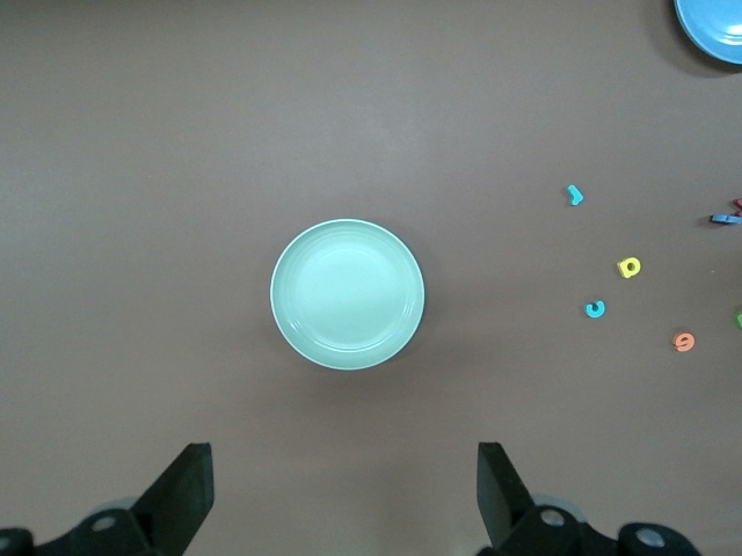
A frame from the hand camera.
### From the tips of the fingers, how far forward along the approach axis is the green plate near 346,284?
17.1 inches

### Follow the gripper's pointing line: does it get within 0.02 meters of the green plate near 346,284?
No

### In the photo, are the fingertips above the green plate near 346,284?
No

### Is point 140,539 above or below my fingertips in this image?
Below

